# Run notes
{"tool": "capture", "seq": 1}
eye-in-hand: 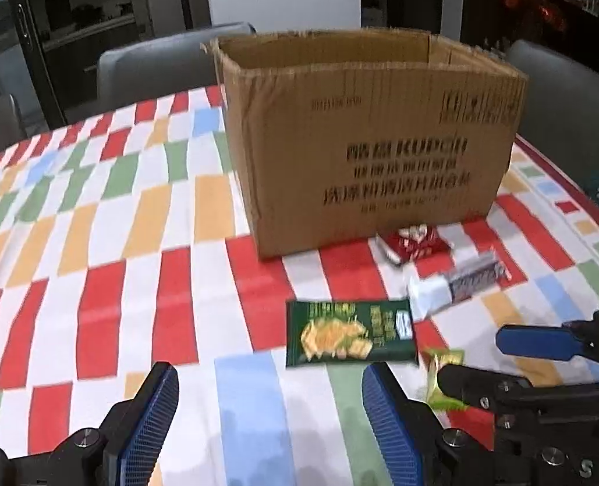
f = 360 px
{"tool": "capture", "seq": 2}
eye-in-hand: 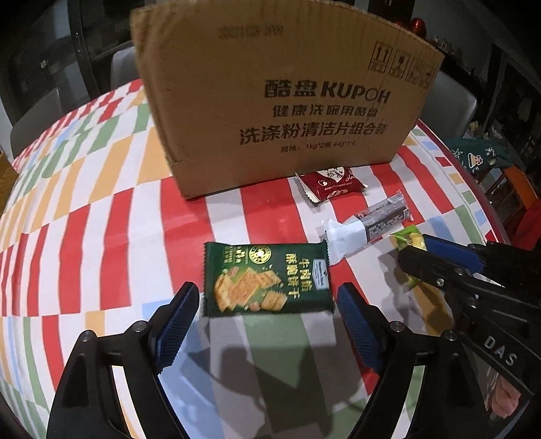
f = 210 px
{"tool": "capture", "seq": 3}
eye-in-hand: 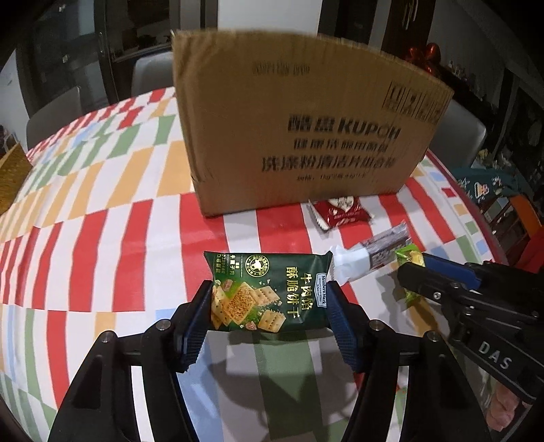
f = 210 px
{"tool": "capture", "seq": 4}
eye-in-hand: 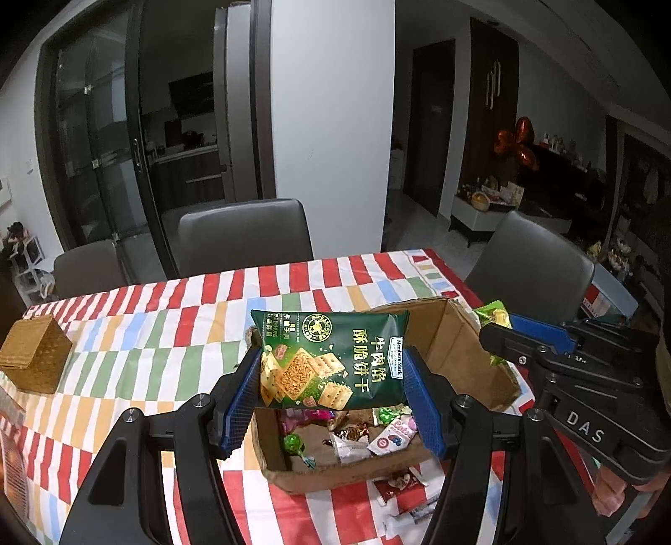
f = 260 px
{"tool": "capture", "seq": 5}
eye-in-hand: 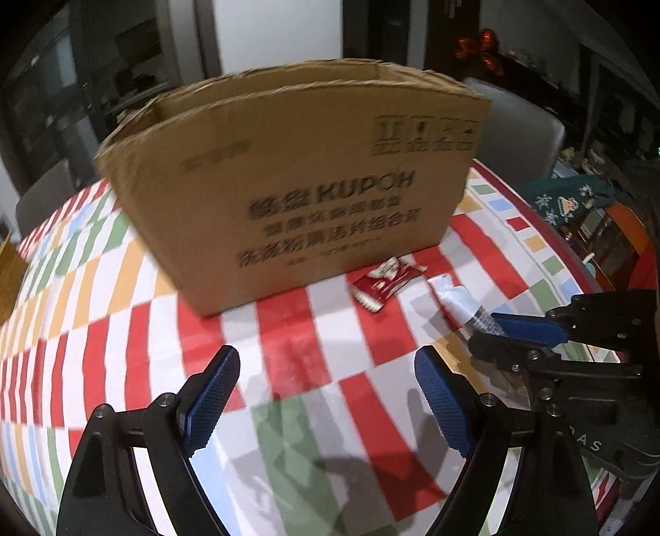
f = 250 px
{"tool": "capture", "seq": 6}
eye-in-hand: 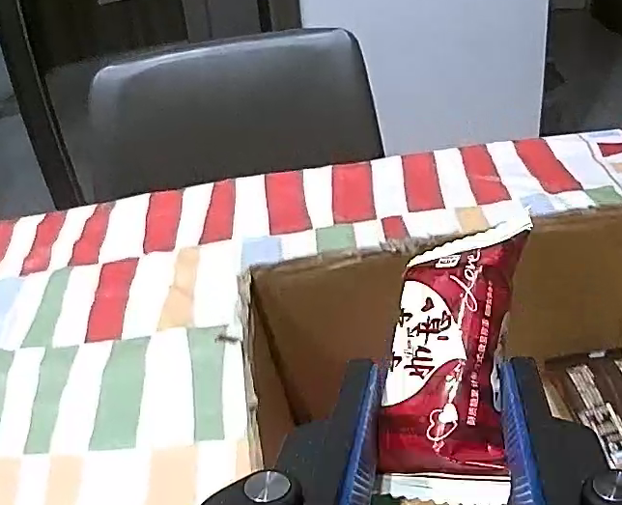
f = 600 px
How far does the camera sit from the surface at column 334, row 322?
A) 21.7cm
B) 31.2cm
B)

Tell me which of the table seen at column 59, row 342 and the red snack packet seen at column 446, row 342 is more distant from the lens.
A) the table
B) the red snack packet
A)

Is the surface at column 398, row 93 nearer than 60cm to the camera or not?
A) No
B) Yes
A)

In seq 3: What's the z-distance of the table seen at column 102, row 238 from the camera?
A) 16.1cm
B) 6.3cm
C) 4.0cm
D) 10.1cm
A)

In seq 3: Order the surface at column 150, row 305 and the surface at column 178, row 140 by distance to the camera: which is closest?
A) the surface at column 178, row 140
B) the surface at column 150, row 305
B)

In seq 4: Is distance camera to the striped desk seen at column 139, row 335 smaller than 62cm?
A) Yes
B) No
A)

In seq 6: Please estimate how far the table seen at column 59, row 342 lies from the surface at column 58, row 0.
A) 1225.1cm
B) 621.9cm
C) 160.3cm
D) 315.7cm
D)

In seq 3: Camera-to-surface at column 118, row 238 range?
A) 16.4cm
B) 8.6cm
A)

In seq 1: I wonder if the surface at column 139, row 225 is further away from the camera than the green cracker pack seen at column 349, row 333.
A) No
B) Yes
B)

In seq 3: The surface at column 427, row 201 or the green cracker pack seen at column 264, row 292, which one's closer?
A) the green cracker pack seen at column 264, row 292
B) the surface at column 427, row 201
A)

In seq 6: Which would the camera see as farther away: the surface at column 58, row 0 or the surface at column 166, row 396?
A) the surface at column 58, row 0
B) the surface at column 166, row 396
A)

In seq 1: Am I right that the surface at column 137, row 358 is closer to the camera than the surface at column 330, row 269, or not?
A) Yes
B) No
A)

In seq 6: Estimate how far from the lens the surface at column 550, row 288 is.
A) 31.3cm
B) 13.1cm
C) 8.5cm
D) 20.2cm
A)

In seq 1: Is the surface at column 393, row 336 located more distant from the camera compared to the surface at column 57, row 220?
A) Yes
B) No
B)

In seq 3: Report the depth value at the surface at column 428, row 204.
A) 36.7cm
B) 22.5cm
B)

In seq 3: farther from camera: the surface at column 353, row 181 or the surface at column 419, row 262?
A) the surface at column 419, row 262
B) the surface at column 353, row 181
B)

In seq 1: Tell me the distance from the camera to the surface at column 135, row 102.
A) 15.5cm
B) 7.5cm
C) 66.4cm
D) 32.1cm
C)

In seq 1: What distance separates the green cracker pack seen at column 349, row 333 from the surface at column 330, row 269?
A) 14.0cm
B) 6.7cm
B)

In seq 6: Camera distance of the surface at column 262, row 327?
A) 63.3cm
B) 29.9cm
B)

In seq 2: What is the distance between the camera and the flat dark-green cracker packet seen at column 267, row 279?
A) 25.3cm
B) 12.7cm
B)

